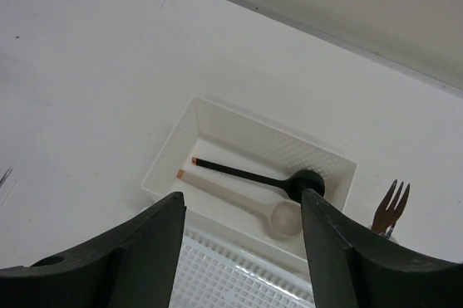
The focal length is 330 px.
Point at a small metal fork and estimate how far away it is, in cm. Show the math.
Location: (388, 212)
Edges: (381, 202), (402, 213)
Size in pixels = sqrt((402 - 381)^2 + (213 - 202)^2) = 24 px
Physical size ≈ 2.4 cm
Depth = focal length * physical size / size in pixels = 330 * 2.4 / 24 = 33.0 cm
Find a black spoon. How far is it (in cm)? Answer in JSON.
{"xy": [305, 179], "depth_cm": 40.6}
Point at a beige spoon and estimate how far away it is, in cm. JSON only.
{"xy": [281, 215], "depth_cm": 42.1}
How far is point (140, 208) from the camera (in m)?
0.417
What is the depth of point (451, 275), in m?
0.041
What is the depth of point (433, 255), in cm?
41.9
